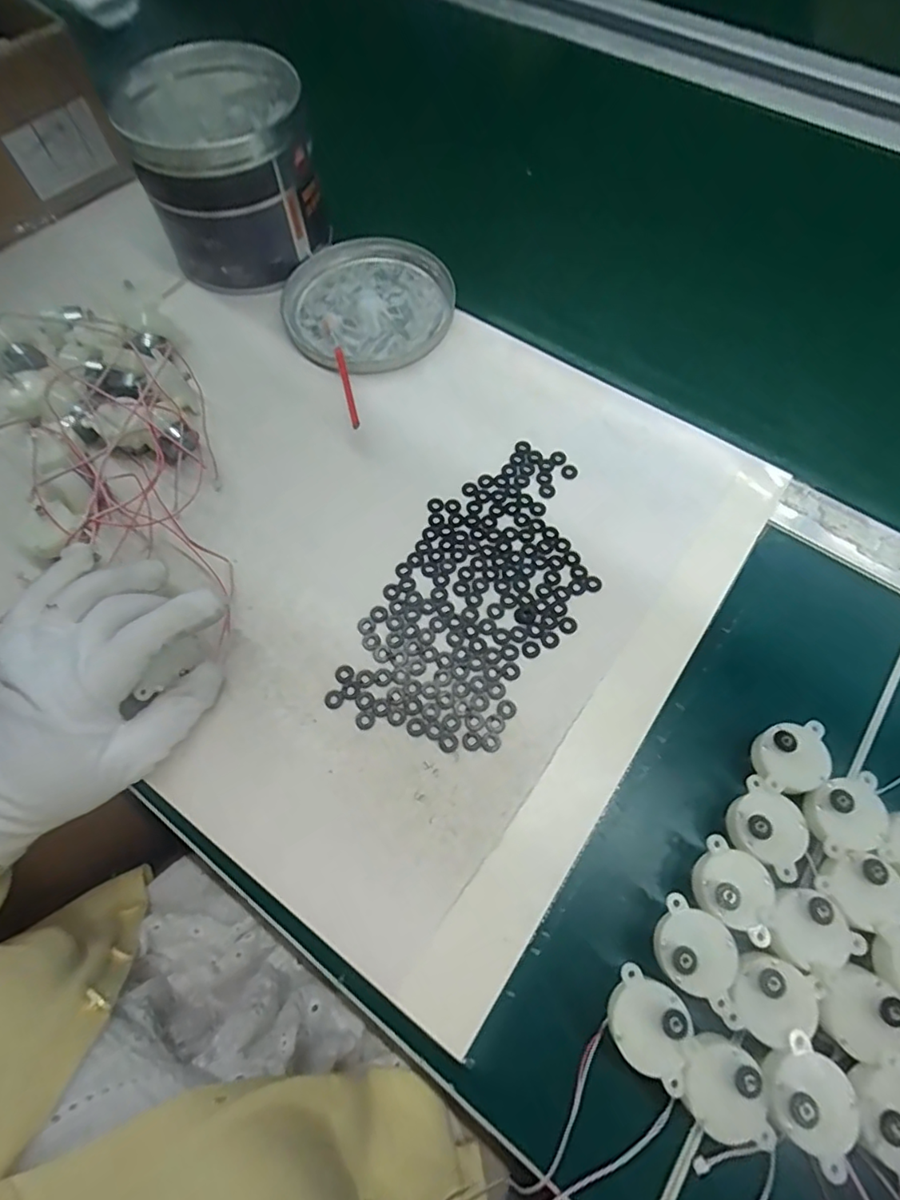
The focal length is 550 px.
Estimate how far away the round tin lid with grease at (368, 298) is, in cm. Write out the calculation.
Opposite edges: (280, 303), (455, 303)
True size ≈ 13.8 cm
Size in the image = 455 - 280 = 175 px
Depth = focal length * true size / size in the image = 550 * 13.8 / 175 = 43.4 cm
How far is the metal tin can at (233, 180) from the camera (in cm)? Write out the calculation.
Opposite edges: (173, 47), (284, 283)
True size ≈ 20.2 cm
Size in the image = sqrt((284 - 173)^2 + (283 - 47)^2) = 261 px
Depth = focal length * true size / size in the image = 550 * 20.2 / 261 = 42.6 cm
